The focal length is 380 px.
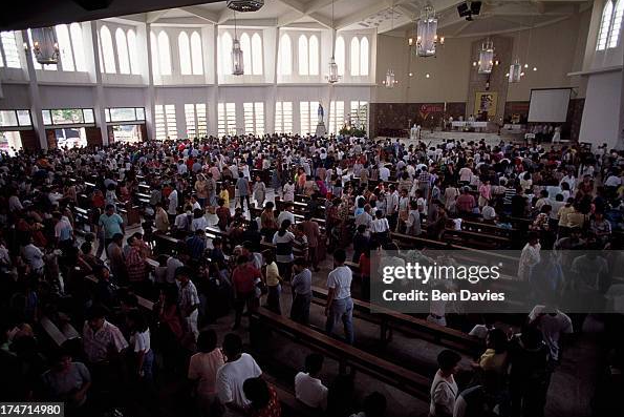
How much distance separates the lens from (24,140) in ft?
62.5

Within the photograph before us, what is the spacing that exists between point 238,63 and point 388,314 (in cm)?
1371

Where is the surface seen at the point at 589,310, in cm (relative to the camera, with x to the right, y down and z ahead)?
(417, 153, 567)

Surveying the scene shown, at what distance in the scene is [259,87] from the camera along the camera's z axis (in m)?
27.7

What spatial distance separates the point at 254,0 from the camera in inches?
473

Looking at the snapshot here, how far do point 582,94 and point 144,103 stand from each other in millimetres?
26588

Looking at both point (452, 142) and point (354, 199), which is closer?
point (354, 199)

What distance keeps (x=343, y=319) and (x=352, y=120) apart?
27184mm

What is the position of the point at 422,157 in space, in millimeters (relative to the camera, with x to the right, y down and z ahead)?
(4322, -2013, 14853)

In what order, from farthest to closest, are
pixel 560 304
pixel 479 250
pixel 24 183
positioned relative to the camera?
1. pixel 24 183
2. pixel 479 250
3. pixel 560 304

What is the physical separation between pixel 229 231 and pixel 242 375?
4521 mm

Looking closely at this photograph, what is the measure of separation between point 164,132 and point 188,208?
19939 millimetres

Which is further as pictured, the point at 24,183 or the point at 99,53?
the point at 99,53

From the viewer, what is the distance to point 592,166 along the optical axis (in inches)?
577

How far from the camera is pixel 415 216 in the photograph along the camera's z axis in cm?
834

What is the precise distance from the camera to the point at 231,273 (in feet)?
20.7

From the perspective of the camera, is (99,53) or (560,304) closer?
(560,304)

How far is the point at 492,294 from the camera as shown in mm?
6239

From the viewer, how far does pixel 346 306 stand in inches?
196

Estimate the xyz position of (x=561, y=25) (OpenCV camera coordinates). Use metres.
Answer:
(15.88, -11.60, 24.12)

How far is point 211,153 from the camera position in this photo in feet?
53.3

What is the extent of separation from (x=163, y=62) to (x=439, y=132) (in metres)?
19.9

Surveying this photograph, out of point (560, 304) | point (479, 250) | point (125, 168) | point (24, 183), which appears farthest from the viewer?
point (125, 168)
